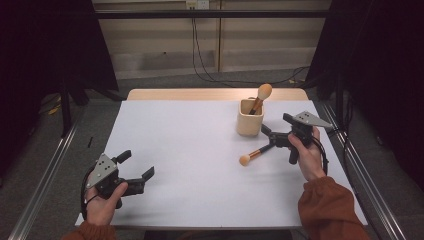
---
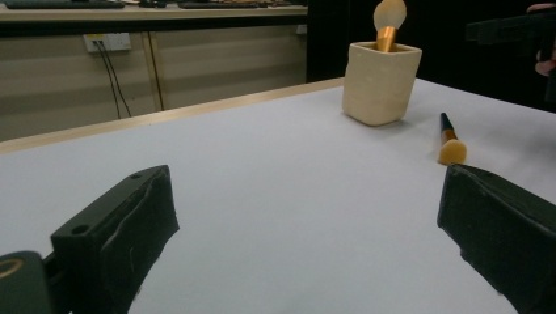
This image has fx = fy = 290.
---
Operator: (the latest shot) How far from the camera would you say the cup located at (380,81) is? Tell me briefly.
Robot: About 15.2 inches from the camera.
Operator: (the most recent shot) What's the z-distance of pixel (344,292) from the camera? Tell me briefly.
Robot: Roughly 7.6 inches from the viewpoint.
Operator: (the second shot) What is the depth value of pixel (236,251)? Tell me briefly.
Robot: Looks like 8.7 inches.
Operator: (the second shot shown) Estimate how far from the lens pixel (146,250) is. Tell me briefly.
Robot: I'd estimate 2.9 inches.
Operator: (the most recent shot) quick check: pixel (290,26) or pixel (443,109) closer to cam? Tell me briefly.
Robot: Closer: pixel (443,109)
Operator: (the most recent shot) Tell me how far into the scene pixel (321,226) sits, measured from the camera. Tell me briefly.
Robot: Somewhere near 9.7 inches.
